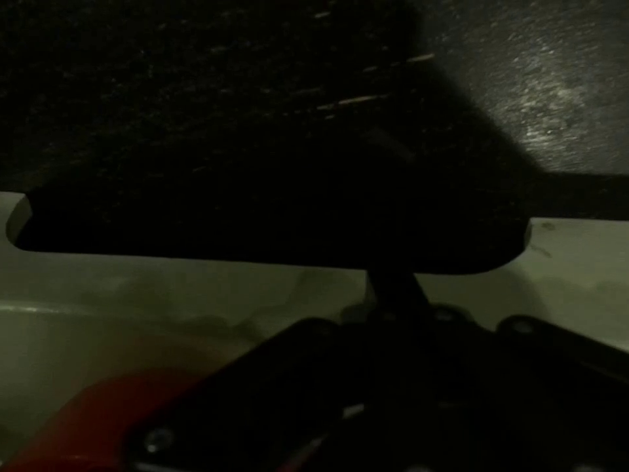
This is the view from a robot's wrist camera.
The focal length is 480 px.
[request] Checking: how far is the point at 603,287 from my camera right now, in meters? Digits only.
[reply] 0.194
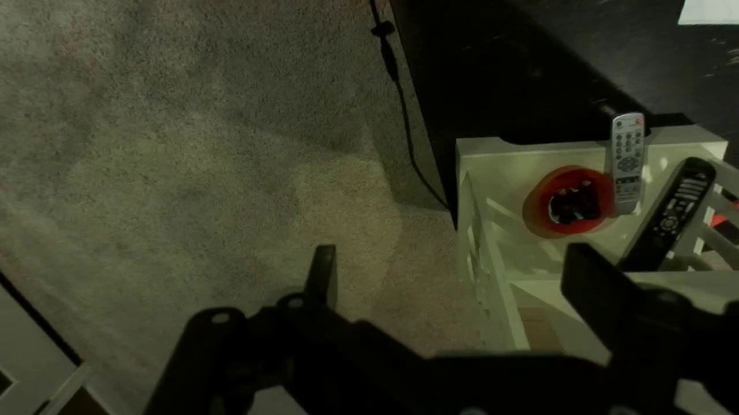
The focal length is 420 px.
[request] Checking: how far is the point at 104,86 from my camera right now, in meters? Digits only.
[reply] 1.239
